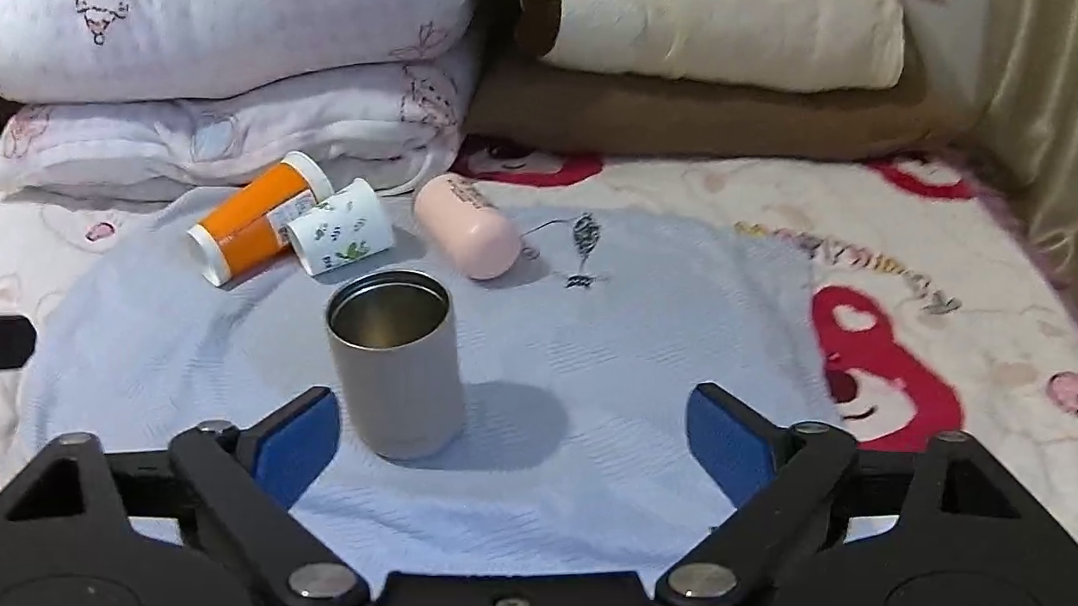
Could you tell me how long the white leaf-print cup seen at (347,230) is in the real world, in inches? Digits only.
3.3

Could you tell me how long the taupe cup seen at (390,323) is in the real world, in inches? Digits only.
4.6

how far away is the taupe cup seen at (390,323) from the pale blue cloth seen at (572,471)
I need it in inches. Digits only.
5.6

how wide would u say the white leaf-print cup seen at (347,230) is
I need it in inches. Digits only.
2.3

Seen from the camera, which is farther off, the white leaf-print cup seen at (347,230) or the taupe cup seen at (390,323)?
white leaf-print cup

Between the pale blue cloth and the orange cup seen at (242,233), which is at greater depth?
orange cup

